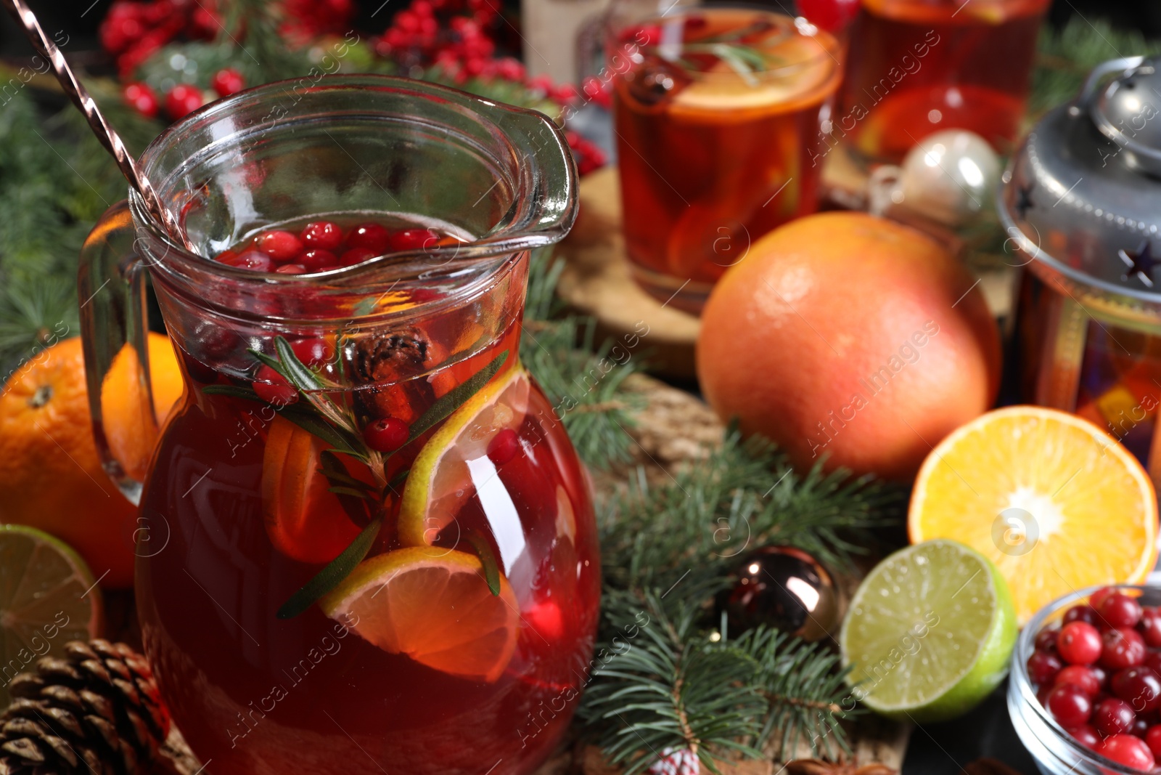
**What distance is the halved lime at pixel [928, 633] from the camera at in mm? A rough figure will do. Return JSON.**
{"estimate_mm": 495}

**Give me the depth of the dark christmas ball ornament at pixel [784, 594]. Report lengths in mm. A rough figure will do. Return JSON.**
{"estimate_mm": 497}

**Depth reading at the red punch drink at pixel [715, 139] in mm? A rough figure will do. Return JSON.**
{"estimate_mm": 624}

**What's the camera's distance to the spot at pixel [6, 596] in mm? A rough figure will do. Return JSON.**
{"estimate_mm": 500}

**Find the distance between the red punch drink at pixel [715, 139] and the spot at pixel [6, 596]. Report lengths in mm. A rough figure will do. Return JSON.**
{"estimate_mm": 299}

**From the viewpoint of this shot, is the spot at pixel [67, 501] under 690 millimetres away? Return JSON.**
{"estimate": true}

**If I'm looking through this camera, how far away is the silver christmas ball ornament at pixel [951, 176] in mm? A rough figure will do. Return JSON.**
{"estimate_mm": 646}

**Estimate the distance from the camera to the orange slice in drink at pixel [431, 611]. Report lengths in mm. A rough figure will do. Return JSON.**
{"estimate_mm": 409}

